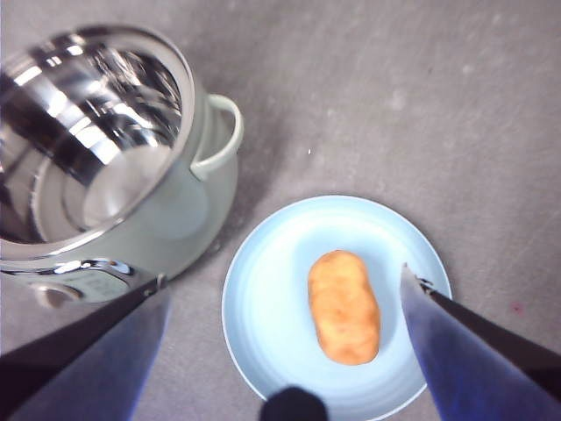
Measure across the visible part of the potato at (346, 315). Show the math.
Real size ~ 9.1 cm
Edge pixels: (329, 252), (359, 364)
Size in pixels = sqrt((359 - 329)**2 + (364 - 252)**2) = 116 px
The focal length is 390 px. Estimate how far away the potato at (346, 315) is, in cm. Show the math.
Distance = focal length * real size / size in pixels = 390 * 9.1 / 116 = 30.6 cm
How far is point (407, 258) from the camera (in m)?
0.37
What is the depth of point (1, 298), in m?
0.43
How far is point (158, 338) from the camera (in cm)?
9.3
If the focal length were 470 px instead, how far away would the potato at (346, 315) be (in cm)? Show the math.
Distance = focal length * real size / size in pixels = 470 * 9.1 / 116 = 36.9 cm
